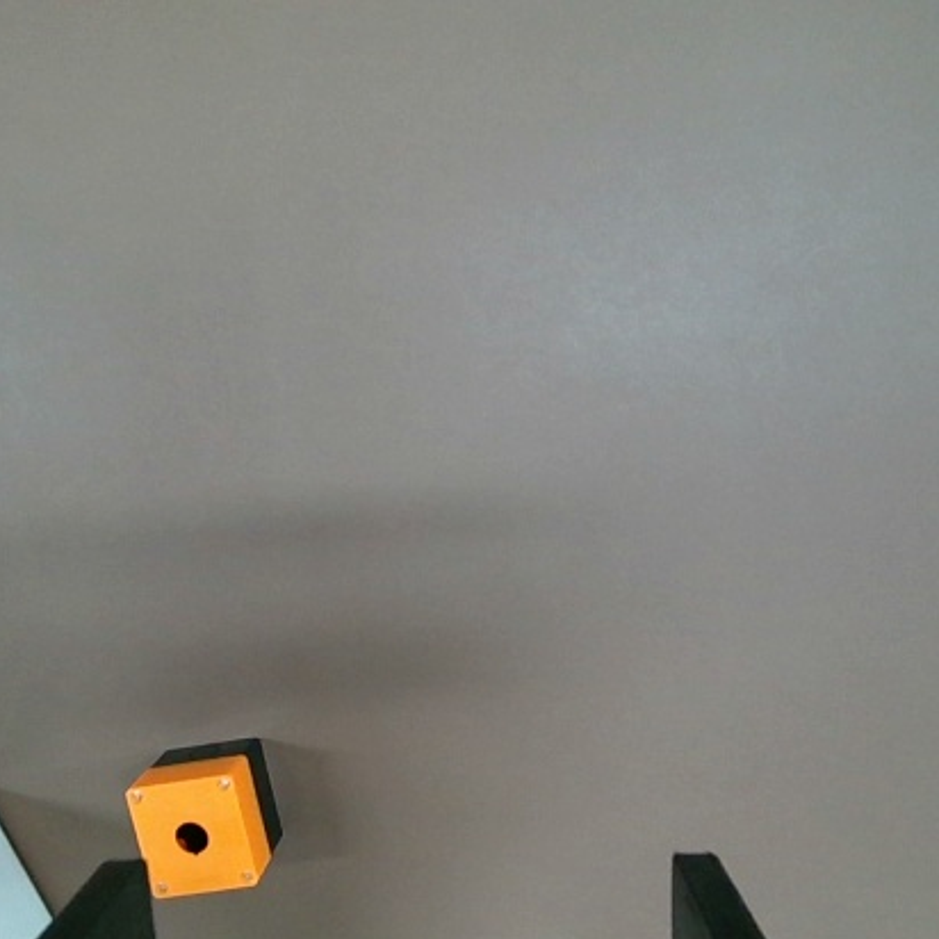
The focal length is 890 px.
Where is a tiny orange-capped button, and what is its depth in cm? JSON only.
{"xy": [203, 807], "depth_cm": 55.7}
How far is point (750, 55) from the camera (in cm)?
51.4
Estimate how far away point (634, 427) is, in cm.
55.9
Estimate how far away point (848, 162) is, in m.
0.522
